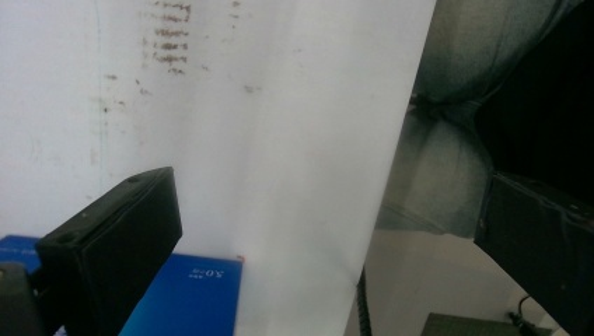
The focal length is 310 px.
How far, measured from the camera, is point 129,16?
26.7 centimetres

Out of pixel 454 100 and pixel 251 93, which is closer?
pixel 251 93

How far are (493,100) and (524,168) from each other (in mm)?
97

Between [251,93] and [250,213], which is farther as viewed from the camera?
[250,213]

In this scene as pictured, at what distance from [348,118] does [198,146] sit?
0.15 metres

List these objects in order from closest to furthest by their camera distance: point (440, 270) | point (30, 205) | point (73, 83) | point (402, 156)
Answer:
point (73, 83), point (30, 205), point (402, 156), point (440, 270)

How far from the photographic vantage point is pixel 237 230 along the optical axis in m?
0.34

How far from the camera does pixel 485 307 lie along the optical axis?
1192 mm

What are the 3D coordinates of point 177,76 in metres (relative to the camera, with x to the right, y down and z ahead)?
(-0.113, -0.086, 0.285)

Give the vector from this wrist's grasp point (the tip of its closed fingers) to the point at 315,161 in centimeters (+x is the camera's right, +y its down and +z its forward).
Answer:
(1.0, -1.4, 20.7)

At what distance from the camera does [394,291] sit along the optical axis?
113.7cm

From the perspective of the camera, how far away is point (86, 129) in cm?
29.1

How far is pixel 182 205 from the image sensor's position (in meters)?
0.32

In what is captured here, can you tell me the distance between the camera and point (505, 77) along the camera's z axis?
402 millimetres

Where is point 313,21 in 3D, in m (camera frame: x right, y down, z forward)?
(0.015, -0.136, 0.282)

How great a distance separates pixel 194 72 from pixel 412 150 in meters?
0.33

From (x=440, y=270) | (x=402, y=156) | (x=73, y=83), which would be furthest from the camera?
(x=440, y=270)

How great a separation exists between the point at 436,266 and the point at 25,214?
1180mm

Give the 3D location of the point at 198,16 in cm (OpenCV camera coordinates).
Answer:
(-8.9, -13.7, 27.2)

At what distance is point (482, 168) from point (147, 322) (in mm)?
442

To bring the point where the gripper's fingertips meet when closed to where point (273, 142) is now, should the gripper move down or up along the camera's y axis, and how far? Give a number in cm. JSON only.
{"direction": "up", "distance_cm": 3.4}

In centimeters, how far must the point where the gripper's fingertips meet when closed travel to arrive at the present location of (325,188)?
21.8

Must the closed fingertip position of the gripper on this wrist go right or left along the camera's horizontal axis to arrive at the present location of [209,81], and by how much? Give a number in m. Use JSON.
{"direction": "left", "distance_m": 0.093}

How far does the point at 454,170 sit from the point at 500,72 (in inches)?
5.58

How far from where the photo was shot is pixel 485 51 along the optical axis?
0.39 metres

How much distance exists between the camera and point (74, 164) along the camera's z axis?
299 mm

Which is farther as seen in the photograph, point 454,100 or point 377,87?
point 454,100
